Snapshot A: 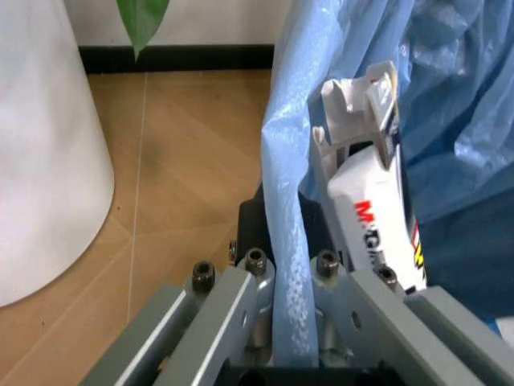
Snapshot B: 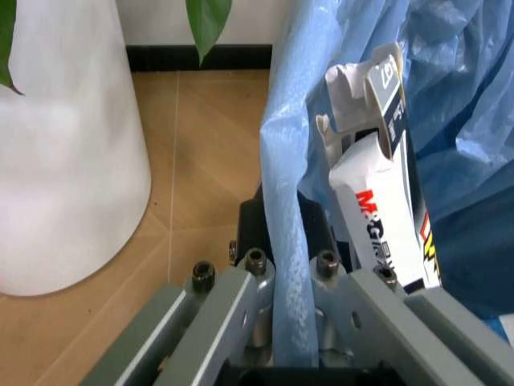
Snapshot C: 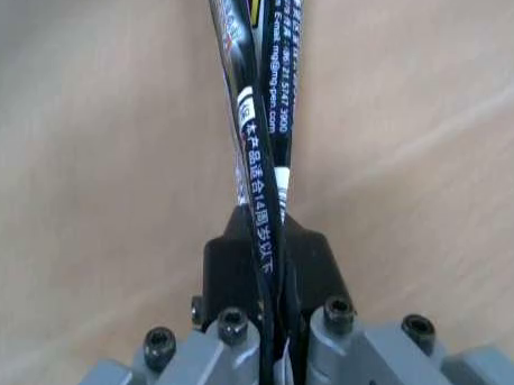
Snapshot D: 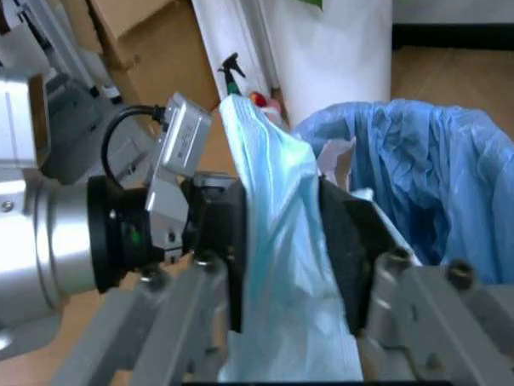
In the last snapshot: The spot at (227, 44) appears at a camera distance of 103 cm.
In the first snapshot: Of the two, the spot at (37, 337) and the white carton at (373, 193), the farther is the spot at (37, 337).
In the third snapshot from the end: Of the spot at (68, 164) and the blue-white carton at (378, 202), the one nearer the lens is the blue-white carton at (378, 202).
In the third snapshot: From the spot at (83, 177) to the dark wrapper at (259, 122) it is 11 cm.
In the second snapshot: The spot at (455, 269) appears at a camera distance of 21 cm.
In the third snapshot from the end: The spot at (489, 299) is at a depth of 20 cm.
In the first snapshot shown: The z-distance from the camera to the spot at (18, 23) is 29 cm.
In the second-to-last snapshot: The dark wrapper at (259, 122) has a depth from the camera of 12 cm.
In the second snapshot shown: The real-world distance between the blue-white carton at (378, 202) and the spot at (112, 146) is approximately 41 cm.
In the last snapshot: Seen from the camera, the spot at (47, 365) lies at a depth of 77 cm.
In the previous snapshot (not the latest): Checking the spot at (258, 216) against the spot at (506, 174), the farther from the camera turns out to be the spot at (506, 174).
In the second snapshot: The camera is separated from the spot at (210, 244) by 54 cm.
